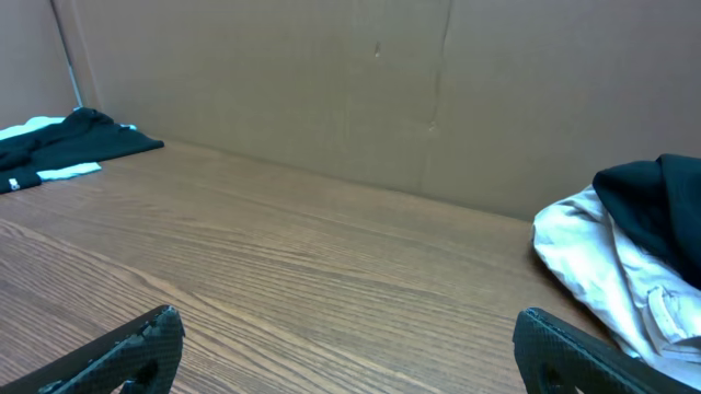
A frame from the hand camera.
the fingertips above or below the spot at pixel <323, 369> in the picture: above
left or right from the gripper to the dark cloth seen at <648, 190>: right
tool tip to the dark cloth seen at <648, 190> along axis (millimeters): 263
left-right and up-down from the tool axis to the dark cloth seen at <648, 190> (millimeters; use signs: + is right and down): (310, 75)
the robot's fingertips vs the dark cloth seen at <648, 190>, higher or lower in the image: lower
